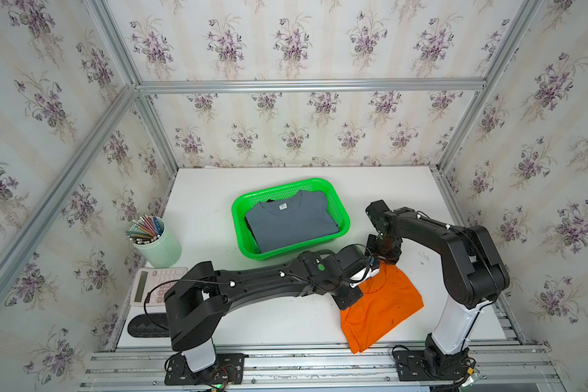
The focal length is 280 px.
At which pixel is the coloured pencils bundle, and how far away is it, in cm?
(148, 229), 88.3 cm
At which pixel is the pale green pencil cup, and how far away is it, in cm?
(150, 235), 89.2 cm
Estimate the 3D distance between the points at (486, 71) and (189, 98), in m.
1.037
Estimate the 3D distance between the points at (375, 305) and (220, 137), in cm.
85.2
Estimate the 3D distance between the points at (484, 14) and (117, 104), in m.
1.130
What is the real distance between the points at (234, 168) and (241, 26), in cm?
57.8
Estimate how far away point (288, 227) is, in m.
1.011
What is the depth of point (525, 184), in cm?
85.5
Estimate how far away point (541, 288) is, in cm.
79.0
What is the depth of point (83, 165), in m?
0.701
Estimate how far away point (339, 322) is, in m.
0.793
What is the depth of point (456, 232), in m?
0.550
